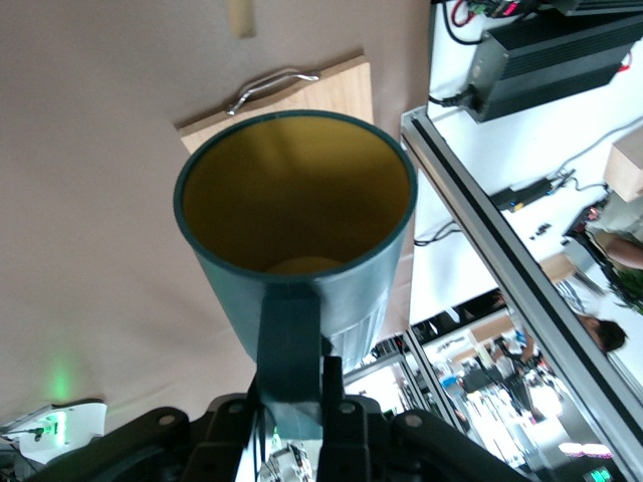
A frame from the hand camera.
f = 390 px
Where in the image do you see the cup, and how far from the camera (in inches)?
(302, 201), 7 inches
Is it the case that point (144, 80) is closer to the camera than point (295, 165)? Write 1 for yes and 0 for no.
0
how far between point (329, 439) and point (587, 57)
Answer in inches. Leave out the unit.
26
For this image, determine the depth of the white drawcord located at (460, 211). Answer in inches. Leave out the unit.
Not found
